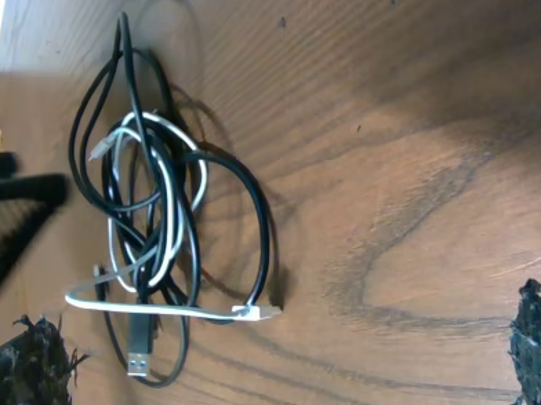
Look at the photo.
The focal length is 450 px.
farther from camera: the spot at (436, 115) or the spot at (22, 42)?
The spot at (22, 42)
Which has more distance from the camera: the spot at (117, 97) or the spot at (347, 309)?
The spot at (117, 97)
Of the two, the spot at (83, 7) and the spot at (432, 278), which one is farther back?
The spot at (83, 7)
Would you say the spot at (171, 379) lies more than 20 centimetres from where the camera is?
Yes
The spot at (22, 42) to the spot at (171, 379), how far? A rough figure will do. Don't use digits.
Fifty-seven centimetres
